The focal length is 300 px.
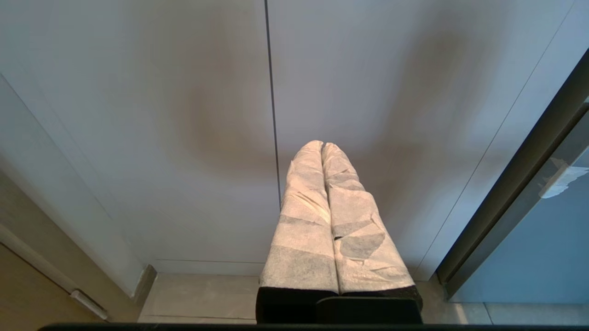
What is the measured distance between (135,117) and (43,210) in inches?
10.69

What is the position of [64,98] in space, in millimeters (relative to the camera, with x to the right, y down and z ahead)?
(-434, -135, 562)

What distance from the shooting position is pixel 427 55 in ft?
1.646

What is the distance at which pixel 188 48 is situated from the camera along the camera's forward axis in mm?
498

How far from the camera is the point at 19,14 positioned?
45.8 centimetres

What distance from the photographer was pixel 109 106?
0.578m

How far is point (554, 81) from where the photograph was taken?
0.530 m

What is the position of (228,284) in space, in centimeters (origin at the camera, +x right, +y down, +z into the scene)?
(-24.0, 42.1, 108.8)

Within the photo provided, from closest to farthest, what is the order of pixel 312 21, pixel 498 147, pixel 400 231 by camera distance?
1. pixel 312 21
2. pixel 498 147
3. pixel 400 231

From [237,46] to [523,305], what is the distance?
1246 mm

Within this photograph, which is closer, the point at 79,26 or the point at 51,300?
the point at 79,26

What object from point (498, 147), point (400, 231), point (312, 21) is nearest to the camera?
point (312, 21)

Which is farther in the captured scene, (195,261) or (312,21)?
(195,261)

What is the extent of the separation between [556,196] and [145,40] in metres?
0.846

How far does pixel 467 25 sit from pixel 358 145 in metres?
0.286

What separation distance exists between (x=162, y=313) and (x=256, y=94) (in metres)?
0.886

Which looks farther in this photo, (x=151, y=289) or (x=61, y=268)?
(x=151, y=289)

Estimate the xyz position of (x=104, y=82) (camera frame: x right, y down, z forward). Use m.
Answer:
(-0.344, -0.158, 0.541)

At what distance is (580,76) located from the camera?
0.518 meters

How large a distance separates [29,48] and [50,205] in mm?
314

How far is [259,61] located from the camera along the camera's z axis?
515mm

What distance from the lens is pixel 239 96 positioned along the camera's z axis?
564mm

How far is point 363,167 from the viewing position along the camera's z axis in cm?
69.3
